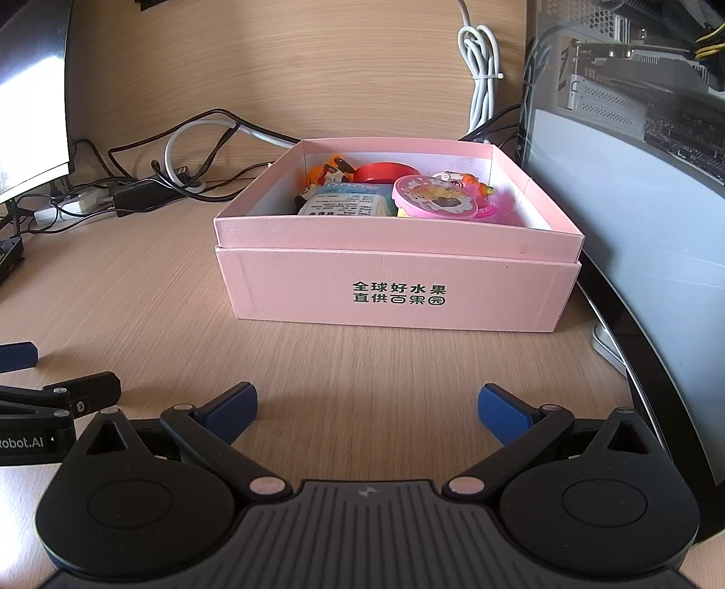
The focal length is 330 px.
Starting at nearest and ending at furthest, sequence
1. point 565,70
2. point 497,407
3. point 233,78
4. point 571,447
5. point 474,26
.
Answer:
point 571,447 < point 497,407 < point 565,70 < point 474,26 < point 233,78

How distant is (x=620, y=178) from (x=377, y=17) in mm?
313

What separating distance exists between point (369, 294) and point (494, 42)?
0.312 meters

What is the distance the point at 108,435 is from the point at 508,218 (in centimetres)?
29.1

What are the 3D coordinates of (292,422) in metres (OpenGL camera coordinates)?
(-0.032, -0.053, -0.143)

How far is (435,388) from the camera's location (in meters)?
0.159

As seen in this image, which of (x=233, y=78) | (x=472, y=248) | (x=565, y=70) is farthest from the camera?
(x=233, y=78)

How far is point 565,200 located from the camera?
0.735ft

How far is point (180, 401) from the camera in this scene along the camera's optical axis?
5.83 inches

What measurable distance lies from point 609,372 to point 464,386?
0.318ft

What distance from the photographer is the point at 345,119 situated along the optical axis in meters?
0.364

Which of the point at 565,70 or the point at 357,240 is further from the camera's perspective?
the point at 565,70

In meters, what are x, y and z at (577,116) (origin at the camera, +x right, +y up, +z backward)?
(0.214, 0.189, -0.249)

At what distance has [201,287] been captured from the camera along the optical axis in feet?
0.735

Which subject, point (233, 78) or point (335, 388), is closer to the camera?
point (335, 388)

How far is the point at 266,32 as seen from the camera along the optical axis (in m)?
0.295

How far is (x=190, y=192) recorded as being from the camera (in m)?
0.336

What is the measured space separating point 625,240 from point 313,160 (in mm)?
274

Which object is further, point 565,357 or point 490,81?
point 490,81

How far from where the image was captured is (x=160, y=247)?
276 mm

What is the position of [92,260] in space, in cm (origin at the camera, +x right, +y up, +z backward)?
(-28.2, 4.7, -26.6)

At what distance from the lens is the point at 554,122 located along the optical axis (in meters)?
0.226

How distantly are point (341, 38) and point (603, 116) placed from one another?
0.295 meters
